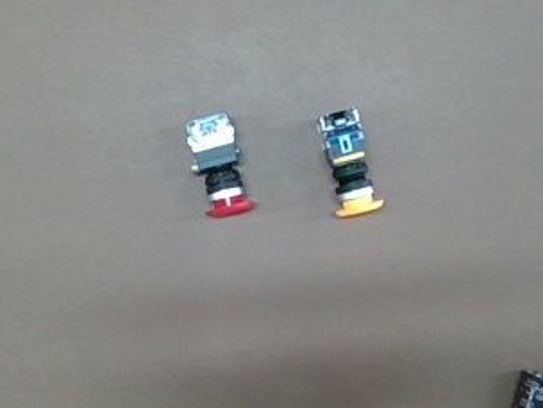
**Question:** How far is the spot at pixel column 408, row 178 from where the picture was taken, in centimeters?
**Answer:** Somewhere near 57.0 centimeters.

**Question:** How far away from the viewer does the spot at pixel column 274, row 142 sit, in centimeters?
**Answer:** 57.0 centimeters or so.

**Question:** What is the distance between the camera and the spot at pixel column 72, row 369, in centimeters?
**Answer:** The spot at pixel column 72, row 369 sits about 58.0 centimeters away.

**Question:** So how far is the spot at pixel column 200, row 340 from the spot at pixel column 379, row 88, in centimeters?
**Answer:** roughly 25.4 centimeters

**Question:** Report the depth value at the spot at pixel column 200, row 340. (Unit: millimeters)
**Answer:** About 578 millimeters from the camera.

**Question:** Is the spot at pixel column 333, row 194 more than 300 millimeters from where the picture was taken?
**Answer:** yes

